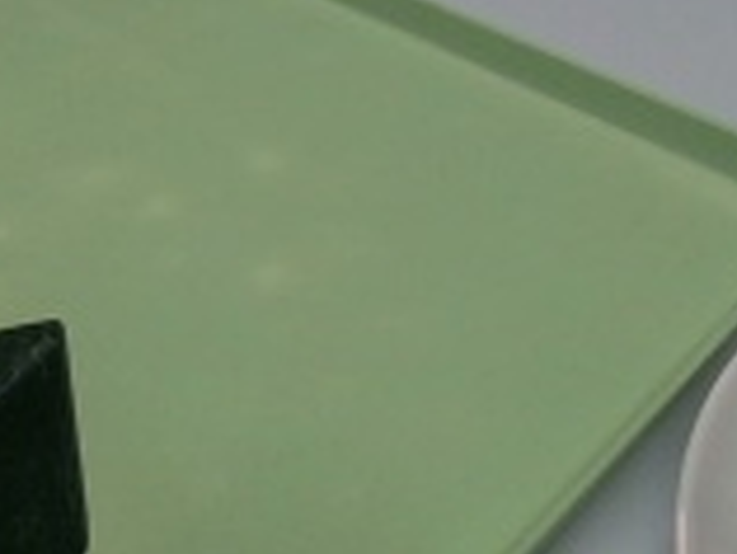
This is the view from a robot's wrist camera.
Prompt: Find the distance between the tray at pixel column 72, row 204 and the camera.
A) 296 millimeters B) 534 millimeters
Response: A

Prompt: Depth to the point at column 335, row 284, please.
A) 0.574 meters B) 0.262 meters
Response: B

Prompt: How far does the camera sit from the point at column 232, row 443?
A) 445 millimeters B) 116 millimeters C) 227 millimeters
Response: C

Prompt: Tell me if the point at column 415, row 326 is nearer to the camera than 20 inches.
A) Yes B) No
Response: A

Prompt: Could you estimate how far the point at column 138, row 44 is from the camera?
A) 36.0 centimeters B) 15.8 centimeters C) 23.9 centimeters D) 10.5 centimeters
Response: A

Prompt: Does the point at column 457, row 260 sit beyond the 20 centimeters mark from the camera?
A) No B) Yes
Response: B

